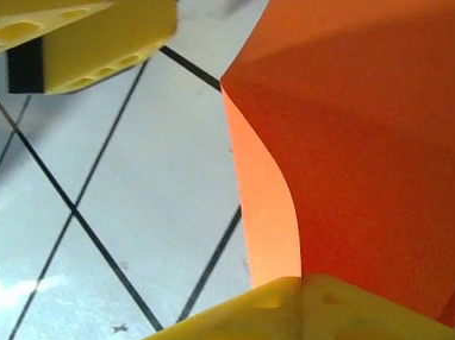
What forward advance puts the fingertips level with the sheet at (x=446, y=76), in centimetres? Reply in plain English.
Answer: Looking down the gripper's axis, the fingertips are behind the sheet at (x=446, y=76) by 7 cm.
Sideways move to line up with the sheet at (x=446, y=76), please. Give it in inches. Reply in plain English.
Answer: The side offset from the fingertips to the sheet at (x=446, y=76) works out to 2 in right.
